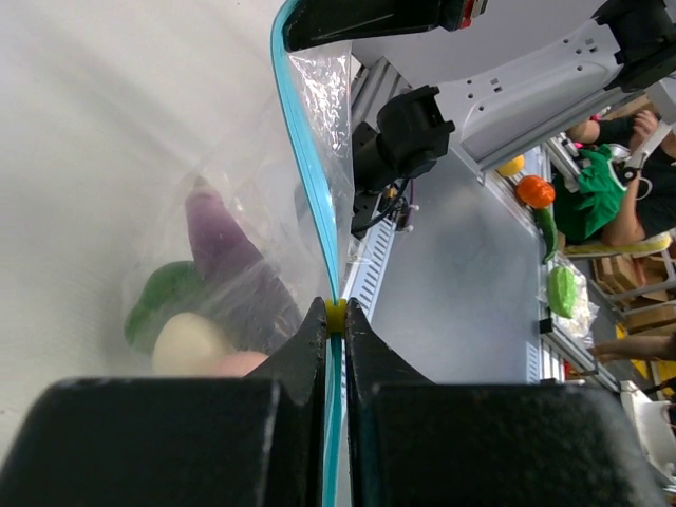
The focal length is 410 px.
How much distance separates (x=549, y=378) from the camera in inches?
28.60

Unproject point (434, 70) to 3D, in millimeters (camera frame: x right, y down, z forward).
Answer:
(170, -341, 750)

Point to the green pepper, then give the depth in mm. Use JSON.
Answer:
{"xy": [162, 299], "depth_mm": 324}

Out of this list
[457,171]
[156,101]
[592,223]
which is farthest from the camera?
[592,223]

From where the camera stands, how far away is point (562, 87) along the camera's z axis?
44.4 cm

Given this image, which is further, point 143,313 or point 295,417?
point 143,313

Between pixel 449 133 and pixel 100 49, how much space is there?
36.3cm

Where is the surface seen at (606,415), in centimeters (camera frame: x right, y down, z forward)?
(2.1, 1.3, 3.3)

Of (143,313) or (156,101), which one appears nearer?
(143,313)

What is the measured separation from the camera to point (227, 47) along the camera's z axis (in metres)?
0.509

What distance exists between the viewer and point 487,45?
69.6cm

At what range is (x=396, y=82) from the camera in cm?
75.2

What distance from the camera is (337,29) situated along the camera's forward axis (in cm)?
21.5

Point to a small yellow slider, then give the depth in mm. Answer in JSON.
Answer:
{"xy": [335, 313], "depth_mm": 131}

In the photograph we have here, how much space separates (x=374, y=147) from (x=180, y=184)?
0.791ft

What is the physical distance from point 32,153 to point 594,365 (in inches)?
37.32

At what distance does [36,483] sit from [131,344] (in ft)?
1.080

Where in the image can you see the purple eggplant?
(217, 236)

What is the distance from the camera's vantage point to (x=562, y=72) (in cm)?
43.5

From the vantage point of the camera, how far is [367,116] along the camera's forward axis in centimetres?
64.9
